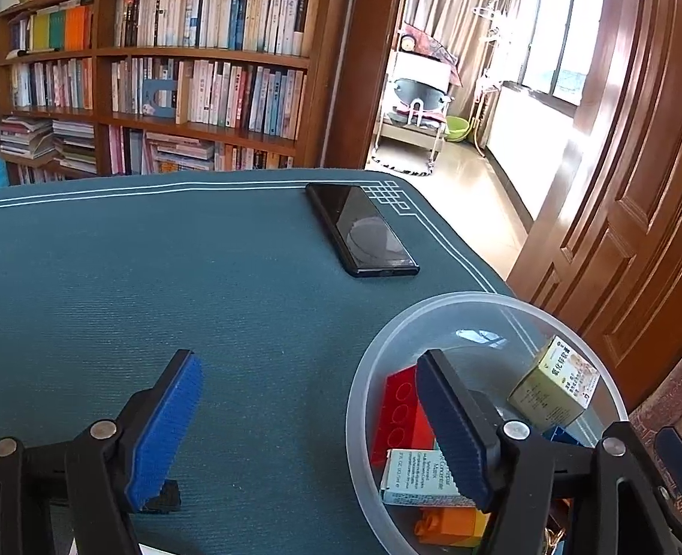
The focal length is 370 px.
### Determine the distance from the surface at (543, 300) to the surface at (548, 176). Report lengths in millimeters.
1750 millimeters

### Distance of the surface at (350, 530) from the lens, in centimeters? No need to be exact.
17 centimeters

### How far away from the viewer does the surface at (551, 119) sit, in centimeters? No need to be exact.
245 centimeters

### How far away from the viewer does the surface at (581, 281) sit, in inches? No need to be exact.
35 inches

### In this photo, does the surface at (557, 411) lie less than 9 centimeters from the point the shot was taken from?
no

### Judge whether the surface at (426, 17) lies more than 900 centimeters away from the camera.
no

